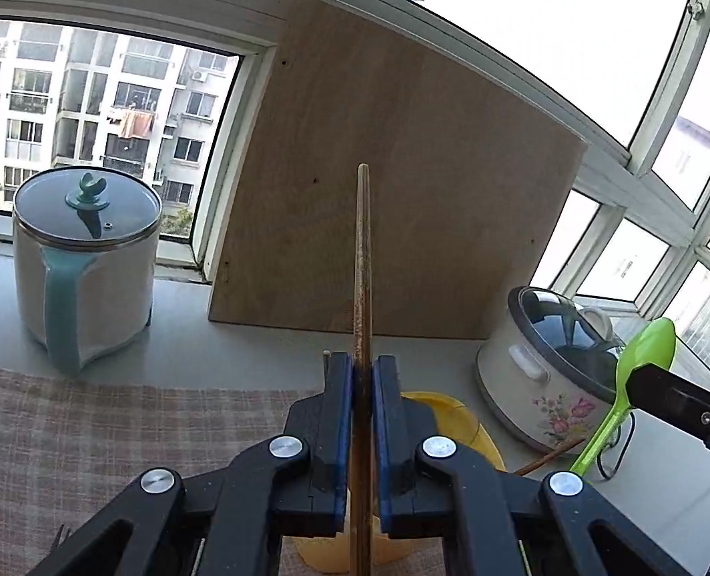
The range from the camera to pixel column 342, row 49 is 15.9 inches.
From the viewpoint of this photo, pixel column 473, row 444 is 12.4 inches away.
Between pixel column 506, row 207 and pixel column 205, row 161, the lens is nearest to pixel column 205, row 161.
From the viewpoint of this photo, pixel column 143, row 45 is 15.6 inches away.
